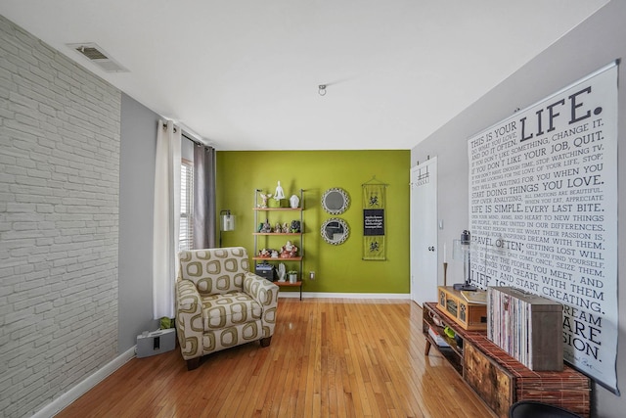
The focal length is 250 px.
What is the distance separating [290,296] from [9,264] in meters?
3.23

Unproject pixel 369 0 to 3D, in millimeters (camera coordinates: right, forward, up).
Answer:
(290, 1285, 1075)

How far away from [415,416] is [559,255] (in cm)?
139

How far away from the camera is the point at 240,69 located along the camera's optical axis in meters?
1.89

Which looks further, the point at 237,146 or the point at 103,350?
the point at 237,146

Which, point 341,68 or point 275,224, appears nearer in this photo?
point 341,68

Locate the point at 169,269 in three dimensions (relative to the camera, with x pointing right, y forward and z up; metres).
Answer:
(-1.59, 2.76, -0.67)

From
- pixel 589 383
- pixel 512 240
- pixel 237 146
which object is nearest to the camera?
pixel 589 383

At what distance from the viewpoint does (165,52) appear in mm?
1695

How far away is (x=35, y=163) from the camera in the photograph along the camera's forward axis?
1604mm

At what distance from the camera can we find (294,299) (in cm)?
409

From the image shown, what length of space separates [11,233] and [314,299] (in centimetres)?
345

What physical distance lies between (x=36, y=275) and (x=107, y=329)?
787 millimetres

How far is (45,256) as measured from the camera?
5.42 feet

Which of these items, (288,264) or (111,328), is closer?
(111,328)

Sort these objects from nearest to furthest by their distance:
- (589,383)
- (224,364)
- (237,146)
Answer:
(589,383) → (224,364) → (237,146)

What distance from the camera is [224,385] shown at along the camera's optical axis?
78.5 inches

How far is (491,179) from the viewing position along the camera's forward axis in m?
2.08

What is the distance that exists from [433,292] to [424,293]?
1.04ft

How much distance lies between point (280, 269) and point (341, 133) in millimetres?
2292

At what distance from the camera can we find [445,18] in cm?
139

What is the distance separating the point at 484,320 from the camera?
6.01 ft

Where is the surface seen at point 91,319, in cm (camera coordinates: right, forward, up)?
(-175, 197, -88)
